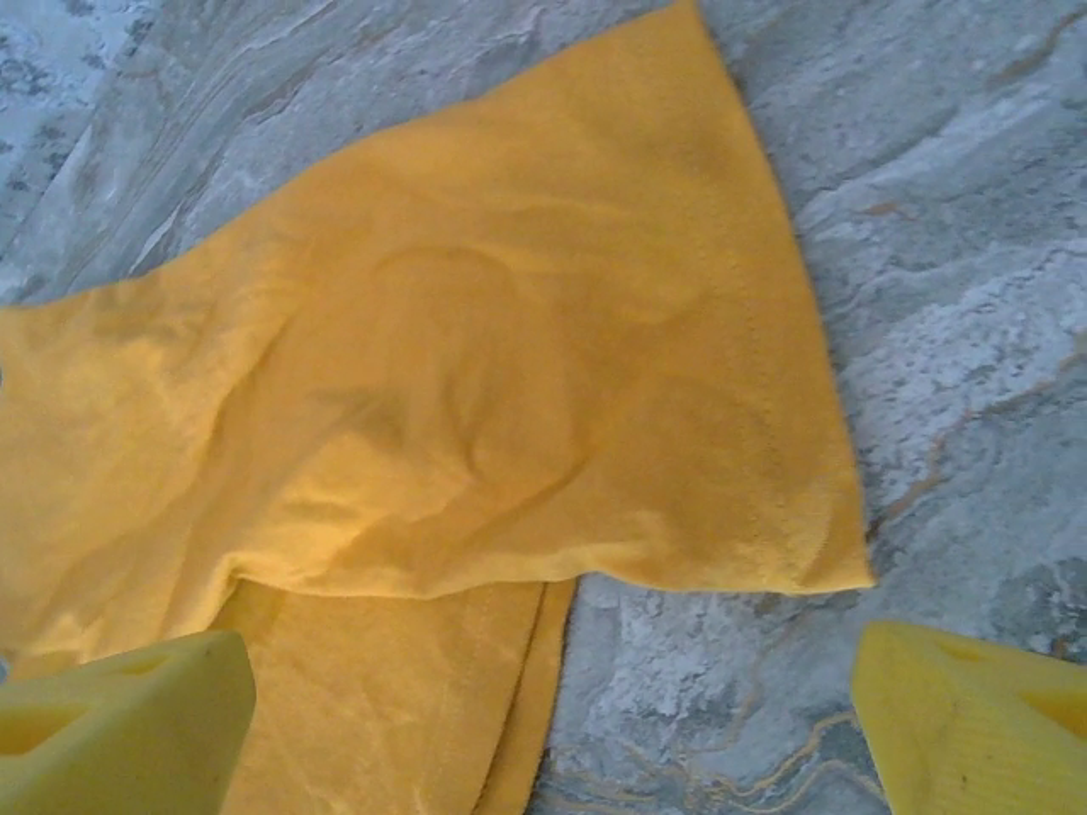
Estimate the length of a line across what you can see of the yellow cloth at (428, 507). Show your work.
True span ≈ 20.5 cm
Endpoints: (286, 185), (538, 753)
Apparent span = √((538 - 286)² + (753 - 185)²) = 621 px
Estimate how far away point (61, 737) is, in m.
0.066
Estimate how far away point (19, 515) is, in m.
0.280
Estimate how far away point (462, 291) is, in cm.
19.9
